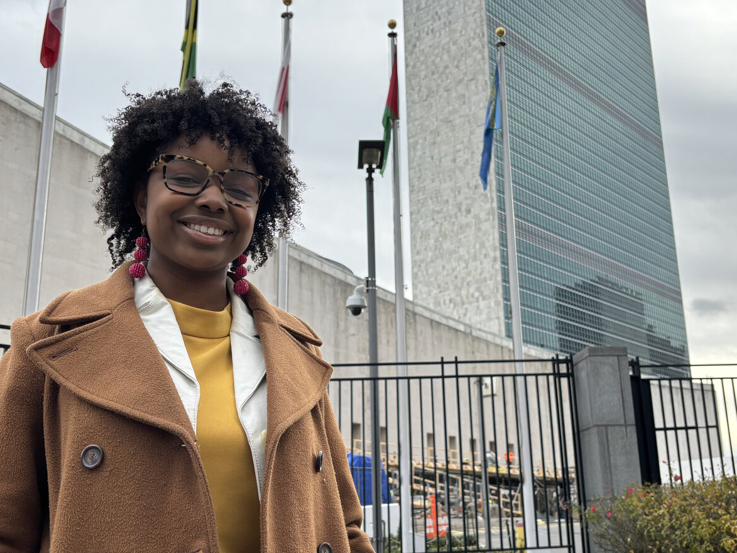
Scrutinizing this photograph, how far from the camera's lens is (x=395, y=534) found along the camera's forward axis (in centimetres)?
1540

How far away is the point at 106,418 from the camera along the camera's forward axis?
5.01 ft

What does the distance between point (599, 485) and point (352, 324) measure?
2773 centimetres

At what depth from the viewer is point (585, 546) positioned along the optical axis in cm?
837

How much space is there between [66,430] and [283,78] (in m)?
11.9

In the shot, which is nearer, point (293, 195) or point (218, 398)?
point (218, 398)

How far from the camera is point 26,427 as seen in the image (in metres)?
1.54

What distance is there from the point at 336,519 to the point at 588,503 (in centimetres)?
749

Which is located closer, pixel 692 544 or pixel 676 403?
pixel 692 544

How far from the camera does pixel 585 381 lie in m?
8.67

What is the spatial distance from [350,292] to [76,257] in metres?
14.2

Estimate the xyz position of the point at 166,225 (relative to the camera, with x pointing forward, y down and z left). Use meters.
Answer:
(1.83, -0.12, 0.50)

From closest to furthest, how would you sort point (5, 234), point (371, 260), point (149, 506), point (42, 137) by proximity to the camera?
point (149, 506)
point (42, 137)
point (371, 260)
point (5, 234)

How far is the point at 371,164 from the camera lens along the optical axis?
12.1 meters

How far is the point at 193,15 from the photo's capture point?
1150cm

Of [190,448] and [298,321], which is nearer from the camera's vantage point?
[190,448]

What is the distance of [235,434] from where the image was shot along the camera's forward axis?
5.44 feet

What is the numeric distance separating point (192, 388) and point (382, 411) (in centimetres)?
3015

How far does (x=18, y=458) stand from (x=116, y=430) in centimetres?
20

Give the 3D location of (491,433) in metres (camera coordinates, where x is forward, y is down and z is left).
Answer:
(36.98, 7.97, -6.21)

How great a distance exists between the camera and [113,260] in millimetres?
2265

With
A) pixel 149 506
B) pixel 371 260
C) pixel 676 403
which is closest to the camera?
pixel 149 506

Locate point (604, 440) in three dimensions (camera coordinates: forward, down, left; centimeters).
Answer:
(836, 188, -272)
